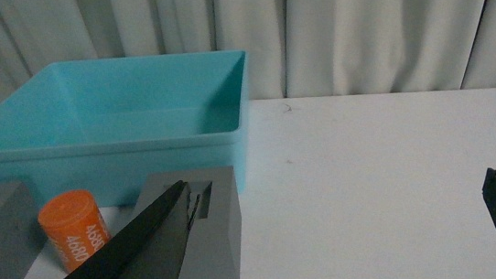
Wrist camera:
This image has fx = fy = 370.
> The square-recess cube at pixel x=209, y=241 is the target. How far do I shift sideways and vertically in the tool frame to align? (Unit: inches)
3.2 inches left, 7.4 inches down
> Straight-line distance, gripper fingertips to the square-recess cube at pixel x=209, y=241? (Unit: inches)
approx. 9.6 inches
